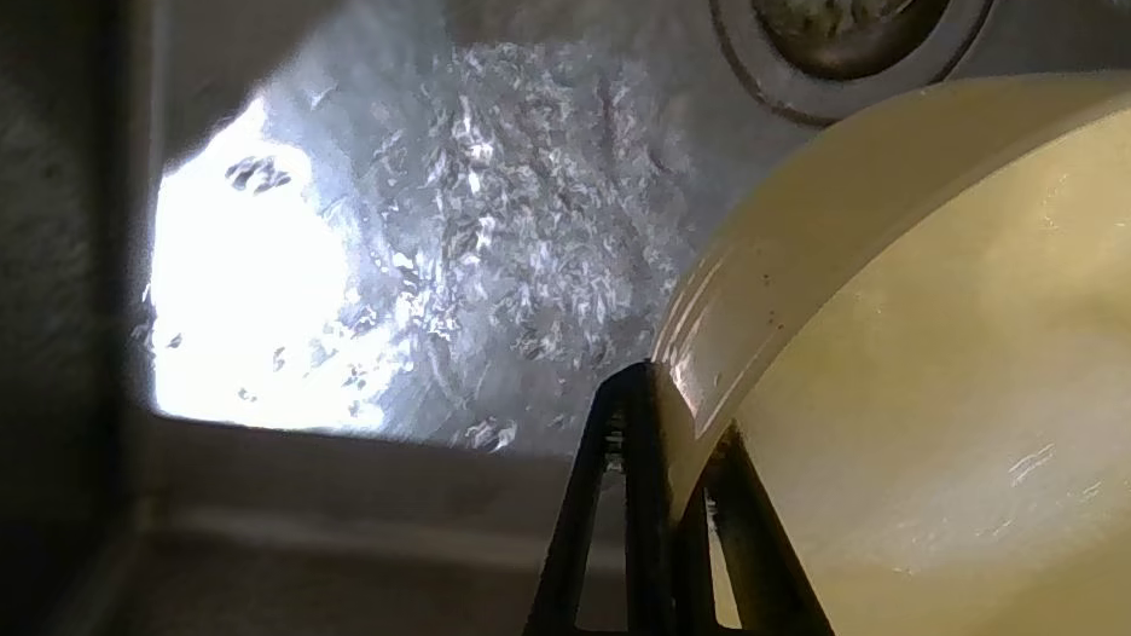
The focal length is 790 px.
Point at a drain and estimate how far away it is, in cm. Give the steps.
Position in the image: (833, 46)
Edges: (726, 54), (961, 54)
Size in pixels = 961 − 726 = 235 px
True size ≈ 9.5 cm
Distance = focal length × true size / size in pixels = 790 × 9.5 / 235 = 31.9 cm
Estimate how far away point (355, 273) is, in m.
0.304
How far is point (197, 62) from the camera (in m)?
0.265
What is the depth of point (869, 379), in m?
0.173
